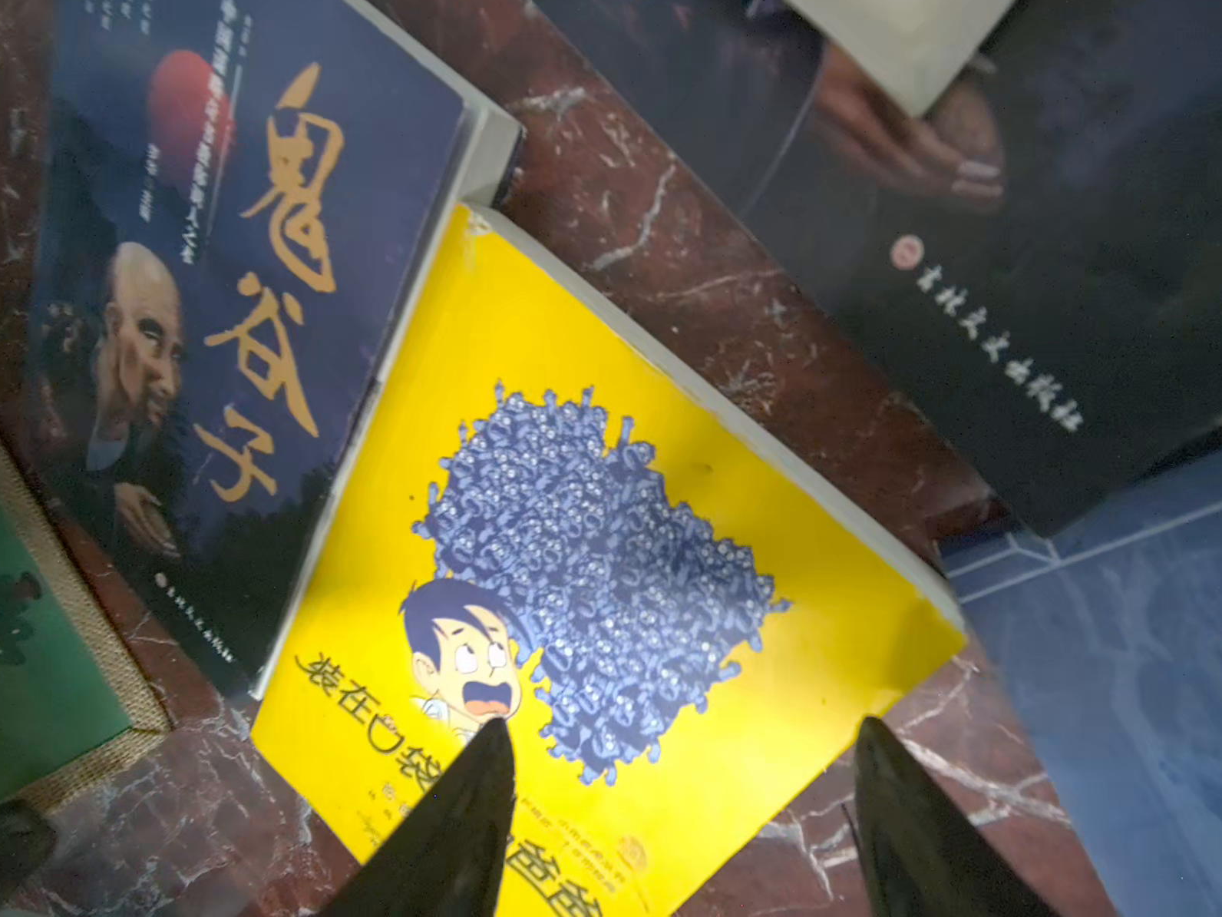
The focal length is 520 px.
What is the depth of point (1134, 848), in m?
0.104
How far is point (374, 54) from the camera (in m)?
0.116
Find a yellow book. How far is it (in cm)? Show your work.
Position in the image: (592, 566)
Opposite edges: (351, 470), (770, 817)
Apparent span = √((770 − 351)² + (817 − 470)²) = 544 px
True span ≈ 14.4 cm
Depth = focal length × true span / apparent span = 520 × 14.4 / 544 = 13.8 cm
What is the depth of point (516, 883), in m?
0.163
